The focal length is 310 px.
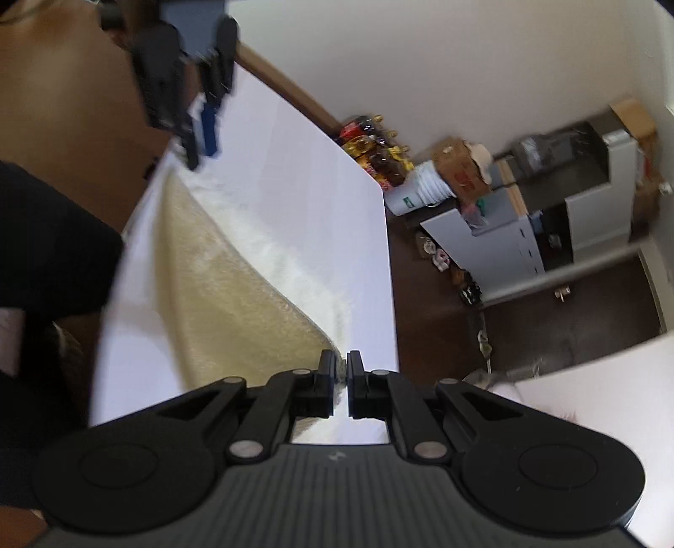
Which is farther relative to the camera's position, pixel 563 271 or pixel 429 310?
pixel 563 271

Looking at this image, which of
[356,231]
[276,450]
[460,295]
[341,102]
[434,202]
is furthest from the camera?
[460,295]

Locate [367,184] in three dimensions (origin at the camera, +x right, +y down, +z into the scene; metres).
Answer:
(0.050, -0.171, 0.508)

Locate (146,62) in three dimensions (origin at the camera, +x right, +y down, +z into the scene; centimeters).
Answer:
(-12.8, -14.9, 13.9)

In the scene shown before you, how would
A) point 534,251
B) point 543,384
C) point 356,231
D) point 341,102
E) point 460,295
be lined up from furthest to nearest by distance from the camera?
point 460,295 → point 534,251 → point 341,102 → point 543,384 → point 356,231

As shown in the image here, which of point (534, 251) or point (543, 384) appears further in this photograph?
point (534, 251)

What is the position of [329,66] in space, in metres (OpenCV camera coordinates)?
(-0.052, -1.254, 1.472)

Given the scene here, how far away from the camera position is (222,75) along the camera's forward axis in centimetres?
22.5

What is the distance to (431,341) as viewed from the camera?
213.1 cm

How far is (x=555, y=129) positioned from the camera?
1.70 m

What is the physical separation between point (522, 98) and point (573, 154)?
29.90 inches

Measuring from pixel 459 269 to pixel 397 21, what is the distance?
2.20 meters

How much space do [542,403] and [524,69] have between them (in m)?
2.01

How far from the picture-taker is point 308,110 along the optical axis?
172.0 centimetres

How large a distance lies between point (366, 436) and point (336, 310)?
0.14m

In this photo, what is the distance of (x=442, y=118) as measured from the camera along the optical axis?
1783 mm

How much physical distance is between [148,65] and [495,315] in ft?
12.05

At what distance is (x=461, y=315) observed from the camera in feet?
9.30

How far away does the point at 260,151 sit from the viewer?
0.33m

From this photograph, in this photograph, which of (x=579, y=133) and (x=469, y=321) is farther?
(x=469, y=321)

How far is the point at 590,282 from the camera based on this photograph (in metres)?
2.62

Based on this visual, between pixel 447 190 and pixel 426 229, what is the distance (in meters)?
0.41

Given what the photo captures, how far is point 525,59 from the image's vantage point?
4.153 ft
